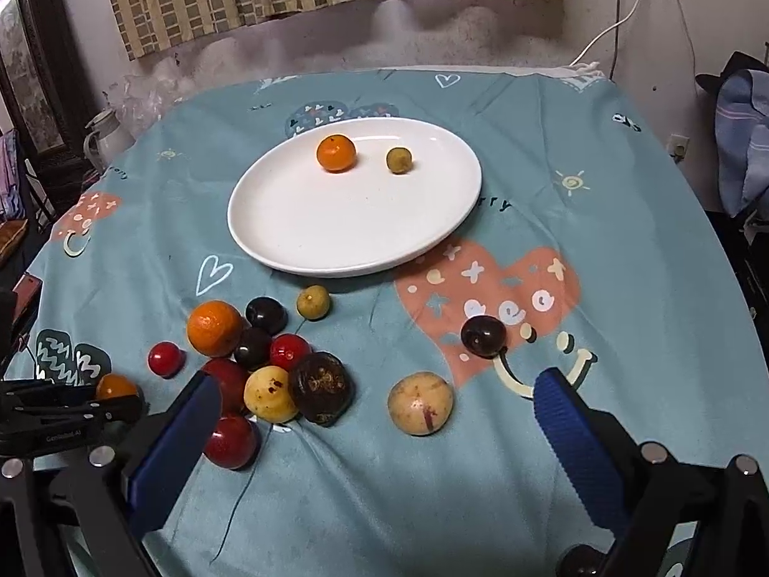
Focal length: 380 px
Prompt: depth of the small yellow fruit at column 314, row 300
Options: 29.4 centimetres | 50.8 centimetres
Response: 29.4 centimetres

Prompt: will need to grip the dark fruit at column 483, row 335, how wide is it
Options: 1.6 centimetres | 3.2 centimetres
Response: 3.2 centimetres

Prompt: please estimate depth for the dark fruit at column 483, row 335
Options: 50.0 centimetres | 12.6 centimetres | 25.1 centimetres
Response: 25.1 centimetres

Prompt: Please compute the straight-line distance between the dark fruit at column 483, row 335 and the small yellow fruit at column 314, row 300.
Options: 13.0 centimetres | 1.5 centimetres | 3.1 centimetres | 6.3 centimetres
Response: 13.0 centimetres

